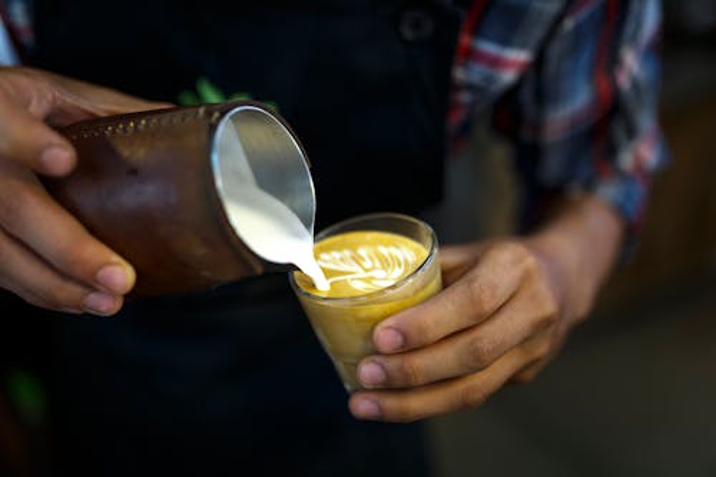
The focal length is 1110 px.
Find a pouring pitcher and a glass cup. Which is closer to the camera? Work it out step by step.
Pouring pitcher: at (184, 189), depth ≈ 48.2 cm
Glass cup: at (370, 305), depth ≈ 56.3 cm
Depths: 48.2 < 56.3
Answer: pouring pitcher
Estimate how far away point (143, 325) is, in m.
0.751
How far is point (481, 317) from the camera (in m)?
0.566
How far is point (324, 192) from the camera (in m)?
0.689
